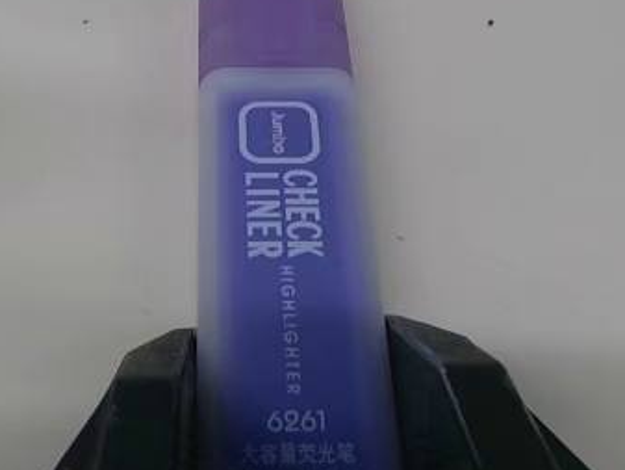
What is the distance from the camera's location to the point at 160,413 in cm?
6.8

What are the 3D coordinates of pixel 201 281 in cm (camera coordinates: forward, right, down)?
(9.3, -1.4, 0.6)

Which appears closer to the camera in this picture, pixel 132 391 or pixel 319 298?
pixel 132 391

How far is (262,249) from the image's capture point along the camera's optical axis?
0.305ft

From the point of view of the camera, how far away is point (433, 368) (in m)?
0.077

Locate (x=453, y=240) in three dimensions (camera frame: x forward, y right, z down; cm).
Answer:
(12.9, 2.4, 0.1)

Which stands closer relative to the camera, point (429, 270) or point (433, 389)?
point (433, 389)

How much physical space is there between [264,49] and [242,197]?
0.027 m

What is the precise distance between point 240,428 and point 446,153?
2.98 inches

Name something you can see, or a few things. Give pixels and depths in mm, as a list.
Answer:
- purple marker (288, 366): 86 mm

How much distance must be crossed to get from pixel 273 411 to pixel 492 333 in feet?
0.164

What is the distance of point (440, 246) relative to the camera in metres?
0.128

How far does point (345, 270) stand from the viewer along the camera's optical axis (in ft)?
0.308

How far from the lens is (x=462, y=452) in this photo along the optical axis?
69mm

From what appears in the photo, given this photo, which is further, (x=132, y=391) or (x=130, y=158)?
(x=130, y=158)

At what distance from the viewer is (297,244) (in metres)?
0.094

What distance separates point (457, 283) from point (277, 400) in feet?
0.165

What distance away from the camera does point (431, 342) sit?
0.084m
